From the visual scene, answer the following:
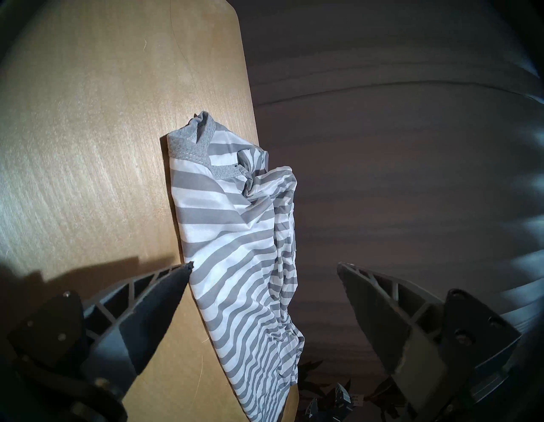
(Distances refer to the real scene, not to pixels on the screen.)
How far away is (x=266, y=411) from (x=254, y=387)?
0.416 feet

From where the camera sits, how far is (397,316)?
63 mm

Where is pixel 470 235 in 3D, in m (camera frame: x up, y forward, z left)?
(-0.118, 0.786, -0.918)

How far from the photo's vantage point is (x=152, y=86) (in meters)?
0.15

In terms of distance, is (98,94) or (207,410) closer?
(98,94)

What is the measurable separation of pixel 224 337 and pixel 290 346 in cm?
31.7

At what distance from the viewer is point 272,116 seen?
870 millimetres

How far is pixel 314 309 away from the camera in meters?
1.16

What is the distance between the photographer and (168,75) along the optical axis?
0.559ft

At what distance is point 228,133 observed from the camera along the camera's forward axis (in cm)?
25.0

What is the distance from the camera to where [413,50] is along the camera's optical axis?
2.077ft

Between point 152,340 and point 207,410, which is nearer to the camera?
point 152,340

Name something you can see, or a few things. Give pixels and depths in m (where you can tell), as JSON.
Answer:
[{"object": "grey ribbed band", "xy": [190, 146]}, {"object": "shirt", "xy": [235, 250], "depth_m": 0.276}]

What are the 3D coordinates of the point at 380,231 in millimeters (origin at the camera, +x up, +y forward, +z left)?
(-96, 905, -505)

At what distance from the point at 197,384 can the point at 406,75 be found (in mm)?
1039

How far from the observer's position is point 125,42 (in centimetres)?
12.2

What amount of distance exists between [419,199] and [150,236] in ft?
3.23

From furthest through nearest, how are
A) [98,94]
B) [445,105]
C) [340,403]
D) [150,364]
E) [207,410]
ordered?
1. [445,105]
2. [340,403]
3. [207,410]
4. [150,364]
5. [98,94]
